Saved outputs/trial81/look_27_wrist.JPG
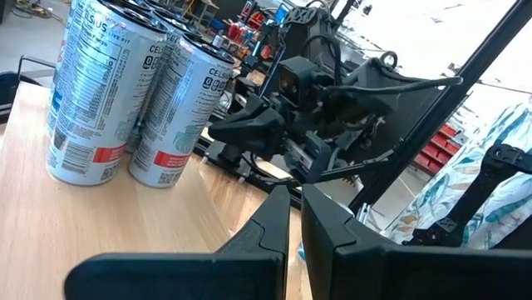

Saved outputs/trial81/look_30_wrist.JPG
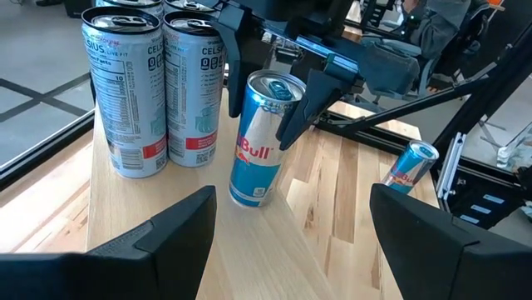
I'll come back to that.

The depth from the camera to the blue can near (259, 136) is 23.2cm.
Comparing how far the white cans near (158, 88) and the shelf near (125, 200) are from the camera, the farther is the shelf.
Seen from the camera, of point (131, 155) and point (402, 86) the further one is point (131, 155).
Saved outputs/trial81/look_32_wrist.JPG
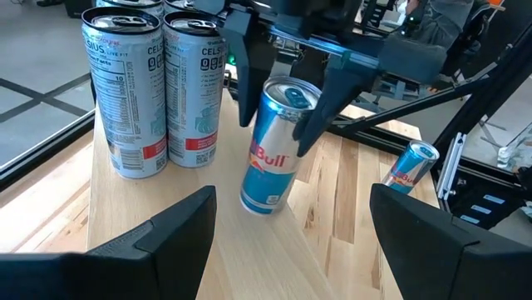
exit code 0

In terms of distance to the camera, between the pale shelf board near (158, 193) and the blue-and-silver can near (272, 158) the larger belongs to the pale shelf board.
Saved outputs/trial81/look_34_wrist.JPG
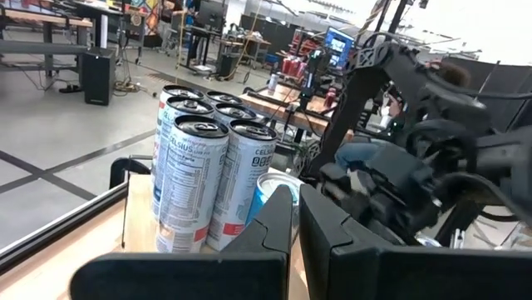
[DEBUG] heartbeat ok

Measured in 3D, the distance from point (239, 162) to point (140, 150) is 261.3cm.
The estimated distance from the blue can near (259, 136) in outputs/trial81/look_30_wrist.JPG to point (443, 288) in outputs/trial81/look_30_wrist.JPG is 17.8cm.
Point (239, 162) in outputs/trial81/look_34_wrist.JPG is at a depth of 27.5cm.
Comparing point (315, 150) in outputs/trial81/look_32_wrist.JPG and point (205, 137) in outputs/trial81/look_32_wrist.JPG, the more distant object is point (315, 150) in outputs/trial81/look_32_wrist.JPG.
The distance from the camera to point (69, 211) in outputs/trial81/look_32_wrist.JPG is 39.8cm.
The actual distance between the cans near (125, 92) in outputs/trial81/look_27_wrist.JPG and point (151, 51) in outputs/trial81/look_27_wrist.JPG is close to 3.8cm.
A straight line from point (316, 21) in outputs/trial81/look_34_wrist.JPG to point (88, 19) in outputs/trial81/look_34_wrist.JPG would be 357.4cm long.
